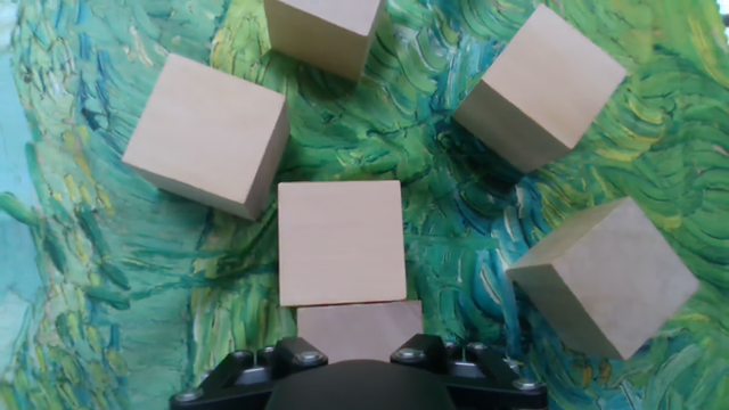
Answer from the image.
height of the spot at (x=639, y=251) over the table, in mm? 59
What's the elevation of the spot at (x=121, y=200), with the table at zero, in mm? 0
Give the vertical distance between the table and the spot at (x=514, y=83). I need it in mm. 57
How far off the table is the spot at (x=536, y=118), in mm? 57
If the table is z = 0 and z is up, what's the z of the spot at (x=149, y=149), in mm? 57
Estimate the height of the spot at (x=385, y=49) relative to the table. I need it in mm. 0
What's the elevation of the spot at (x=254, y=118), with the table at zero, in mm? 57
